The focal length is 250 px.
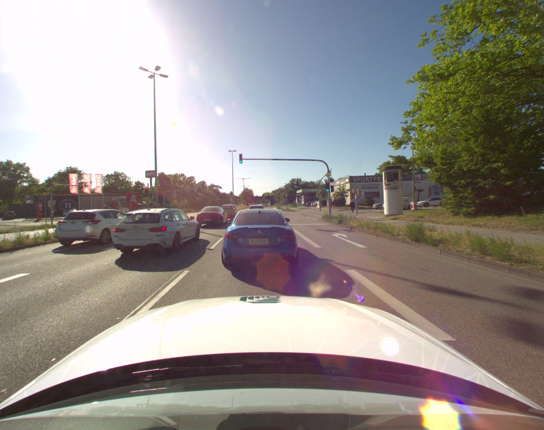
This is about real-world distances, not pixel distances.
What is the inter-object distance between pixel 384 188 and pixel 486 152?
941 centimetres

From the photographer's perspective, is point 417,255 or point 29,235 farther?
point 29,235

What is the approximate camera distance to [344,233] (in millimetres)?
13055

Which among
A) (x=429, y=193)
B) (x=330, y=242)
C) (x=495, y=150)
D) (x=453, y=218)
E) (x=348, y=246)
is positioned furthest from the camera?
(x=429, y=193)

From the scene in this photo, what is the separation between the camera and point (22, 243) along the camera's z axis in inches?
366

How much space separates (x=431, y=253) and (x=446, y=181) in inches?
332

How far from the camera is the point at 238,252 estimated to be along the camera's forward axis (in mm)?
5335

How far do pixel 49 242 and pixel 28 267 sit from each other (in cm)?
526

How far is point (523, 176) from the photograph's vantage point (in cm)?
1158

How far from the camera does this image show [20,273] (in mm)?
5473

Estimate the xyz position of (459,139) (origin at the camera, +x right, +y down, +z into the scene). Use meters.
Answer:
(10.59, -4.31, 14.65)

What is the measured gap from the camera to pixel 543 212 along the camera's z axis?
10.8 metres

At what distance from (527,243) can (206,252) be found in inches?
349

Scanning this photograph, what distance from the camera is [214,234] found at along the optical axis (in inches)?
498

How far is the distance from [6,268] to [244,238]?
6387 millimetres

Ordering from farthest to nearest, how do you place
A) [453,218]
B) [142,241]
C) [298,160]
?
1. [298,160]
2. [453,218]
3. [142,241]

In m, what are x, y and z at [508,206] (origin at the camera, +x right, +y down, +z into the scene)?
(10.69, -0.40, 12.04)

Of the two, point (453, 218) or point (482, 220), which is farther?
point (453, 218)

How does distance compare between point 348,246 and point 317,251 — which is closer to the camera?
point 317,251

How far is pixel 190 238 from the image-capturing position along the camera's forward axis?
979 centimetres

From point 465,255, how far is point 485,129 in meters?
8.55

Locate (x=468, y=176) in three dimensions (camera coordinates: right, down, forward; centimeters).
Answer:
(987, -194, 1317)

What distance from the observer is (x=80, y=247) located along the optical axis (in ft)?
30.2
